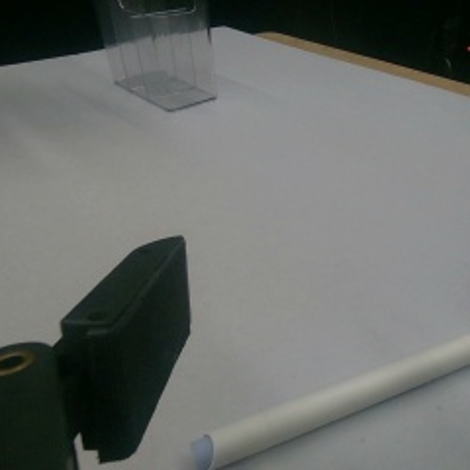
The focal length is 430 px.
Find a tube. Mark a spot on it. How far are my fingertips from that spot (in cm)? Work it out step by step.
Where the fingertips would meet: pixel (321, 259), depth ≈ 11.2 cm
Tube: pixel (343, 404), depth ≈ 16.4 cm
Forward = object depth - fingertip depth = 16.4 - 11.2 = 5.2 cm
Right of the fingertips ≈ 1.3 cm
Down from the fingertips ≈ 5.9 cm
Total distance = √(forward² + right² + down²) = √(5.2² + 1.3² + 5.9²) = 8.0 cm
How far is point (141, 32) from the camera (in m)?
0.40
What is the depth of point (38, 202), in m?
0.29
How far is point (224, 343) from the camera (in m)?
0.20
